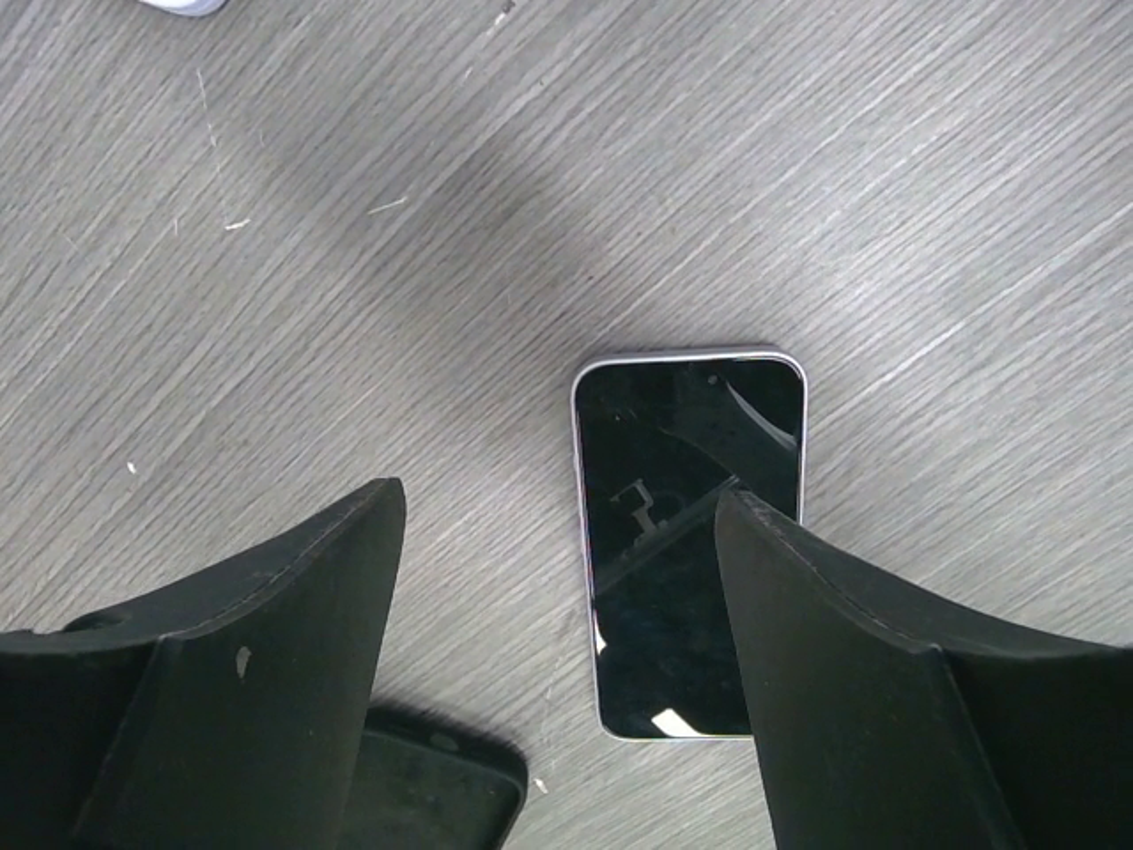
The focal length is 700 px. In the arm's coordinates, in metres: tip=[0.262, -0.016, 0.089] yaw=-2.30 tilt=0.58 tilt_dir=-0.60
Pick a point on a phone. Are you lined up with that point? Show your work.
Phone: at (675, 425)
Going straight down, the gripper lands at: (578, 416)
Offset right in the image ≈ 0.030 m
Offset up in the image ≈ -0.002 m
Image right, in the arm's axes = (cos(yaw), sin(yaw)) = (cos(-2.30), sin(-2.30)) = (-0.666, -0.746)
Image up, in the arm's axes = (-sin(yaw), cos(yaw)) = (0.746, -0.666)
Move = offset right · image right + offset up · image up = 0.030 · (-0.666, -0.746) + (-0.002) · (0.746, -0.666) = (-0.021, -0.021) m
Target = tip + move = (0.262, -0.016) + (-0.021, -0.021) = (0.241, -0.037) m
Distance to move = √((-0.021)² + (-0.021)²) = 0.030 m
Lined up (within 0.02 m)? 0.030 ≥ 0.02, so no
